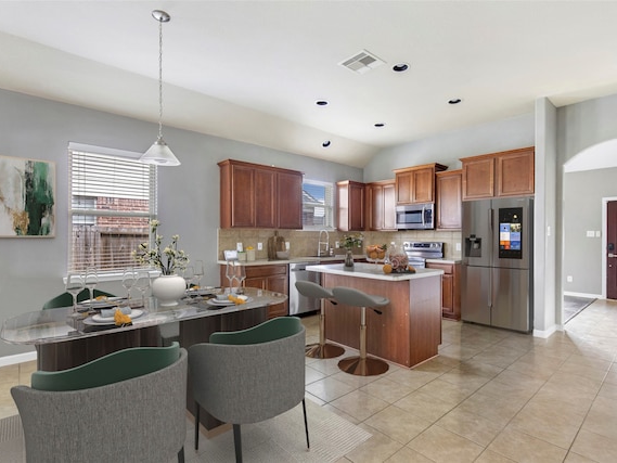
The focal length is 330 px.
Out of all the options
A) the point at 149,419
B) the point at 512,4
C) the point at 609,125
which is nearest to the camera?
the point at 149,419

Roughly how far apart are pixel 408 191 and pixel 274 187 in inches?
95.4

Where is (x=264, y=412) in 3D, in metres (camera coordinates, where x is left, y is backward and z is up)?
(0.24, -1.79, -0.97)

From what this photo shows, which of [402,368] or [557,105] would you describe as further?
[557,105]

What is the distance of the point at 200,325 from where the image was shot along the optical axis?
242 cm

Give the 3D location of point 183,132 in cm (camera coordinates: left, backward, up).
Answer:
(175, -476, 139)

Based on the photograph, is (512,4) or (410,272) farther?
(410,272)

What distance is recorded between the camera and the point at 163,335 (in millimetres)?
2381

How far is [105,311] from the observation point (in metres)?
2.07

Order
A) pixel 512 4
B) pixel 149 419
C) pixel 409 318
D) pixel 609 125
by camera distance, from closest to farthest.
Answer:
pixel 149 419 < pixel 512 4 < pixel 409 318 < pixel 609 125

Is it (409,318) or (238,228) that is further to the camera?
(238,228)

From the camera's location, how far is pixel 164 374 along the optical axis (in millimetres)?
1419

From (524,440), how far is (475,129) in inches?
185

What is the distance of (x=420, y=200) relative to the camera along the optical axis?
573cm

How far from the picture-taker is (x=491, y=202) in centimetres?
468

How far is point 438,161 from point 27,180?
5.81 meters

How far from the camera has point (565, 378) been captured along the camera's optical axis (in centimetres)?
299

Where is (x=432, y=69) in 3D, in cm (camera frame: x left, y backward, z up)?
(-132, -349, 173)

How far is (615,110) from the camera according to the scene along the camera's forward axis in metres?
3.97

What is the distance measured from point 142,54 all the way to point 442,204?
4636mm

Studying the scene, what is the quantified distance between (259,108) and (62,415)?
4170 millimetres

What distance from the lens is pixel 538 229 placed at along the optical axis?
4216 mm

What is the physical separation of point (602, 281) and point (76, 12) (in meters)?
9.29
